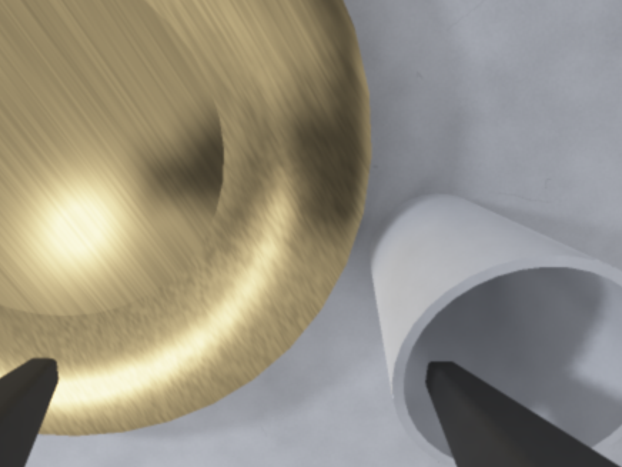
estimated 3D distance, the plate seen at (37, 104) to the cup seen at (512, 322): 188 mm
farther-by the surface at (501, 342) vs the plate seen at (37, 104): 25 mm
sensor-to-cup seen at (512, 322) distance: 190 mm
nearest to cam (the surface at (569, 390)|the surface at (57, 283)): the surface at (569, 390)
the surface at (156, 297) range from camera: 199 mm
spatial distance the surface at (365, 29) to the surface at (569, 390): 132 mm
